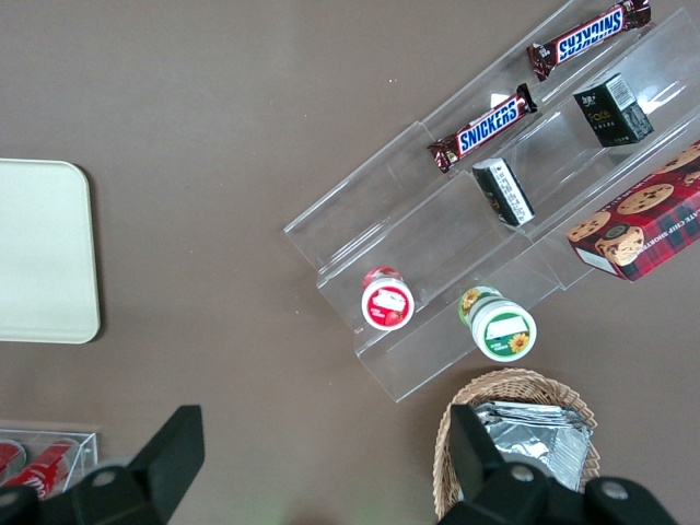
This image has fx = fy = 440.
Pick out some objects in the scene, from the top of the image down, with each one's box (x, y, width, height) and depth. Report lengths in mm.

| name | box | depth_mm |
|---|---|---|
| clear plastic bin | [285, 0, 415, 400] | 590 |
| chocolate bar | [428, 84, 109, 89] | 505 |
| chocolate bar | [472, 159, 63, 67] | 432 |
| white round container | [362, 267, 53, 64] | 402 |
| white round container | [459, 287, 78, 75] | 370 |
| brown wicker basket | [433, 369, 167, 149] | 623 |
| silver foil package | [475, 401, 118, 90] | 583 |

